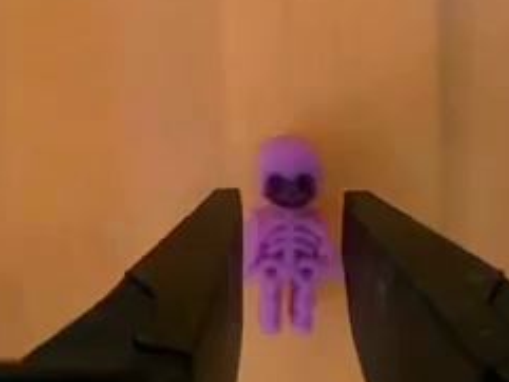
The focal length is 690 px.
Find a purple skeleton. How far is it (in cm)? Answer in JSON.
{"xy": [290, 250], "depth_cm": 11.7}
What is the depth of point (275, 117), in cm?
12.4
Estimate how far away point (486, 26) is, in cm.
11.6
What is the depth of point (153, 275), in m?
0.075
